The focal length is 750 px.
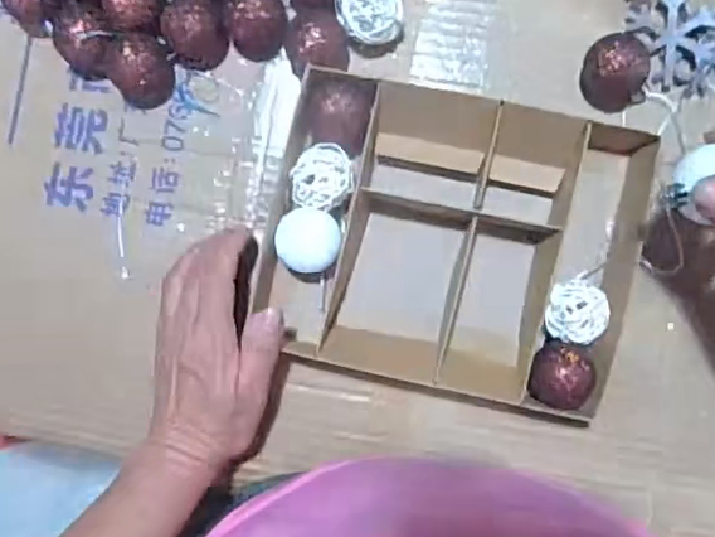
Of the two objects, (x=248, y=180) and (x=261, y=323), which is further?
(x=248, y=180)

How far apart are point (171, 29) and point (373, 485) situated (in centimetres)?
29.3

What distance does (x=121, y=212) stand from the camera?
0.477 metres

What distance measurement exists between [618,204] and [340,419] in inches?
8.44

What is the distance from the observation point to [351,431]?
1.527 feet

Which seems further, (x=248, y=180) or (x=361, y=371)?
(x=248, y=180)

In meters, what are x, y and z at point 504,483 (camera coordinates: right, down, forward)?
(0.079, 0.116, 0.405)

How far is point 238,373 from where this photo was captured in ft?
1.374

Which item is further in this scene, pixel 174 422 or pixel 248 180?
pixel 248 180

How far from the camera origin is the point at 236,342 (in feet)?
1.387

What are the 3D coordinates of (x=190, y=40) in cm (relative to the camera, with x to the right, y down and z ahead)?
(-10.3, -14.0, 46.2)

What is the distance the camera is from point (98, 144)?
0.478 meters

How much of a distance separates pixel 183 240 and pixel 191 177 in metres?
0.040

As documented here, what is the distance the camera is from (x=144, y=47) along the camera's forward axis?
1.500ft

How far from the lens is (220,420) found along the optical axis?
41.8 centimetres

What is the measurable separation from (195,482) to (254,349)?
0.078m

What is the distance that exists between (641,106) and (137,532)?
37.8 centimetres

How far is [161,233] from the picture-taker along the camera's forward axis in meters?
0.473

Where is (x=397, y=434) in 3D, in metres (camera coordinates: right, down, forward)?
(0.025, 0.103, 0.466)

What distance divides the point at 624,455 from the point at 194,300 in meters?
0.274

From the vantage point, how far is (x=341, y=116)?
43.9 centimetres
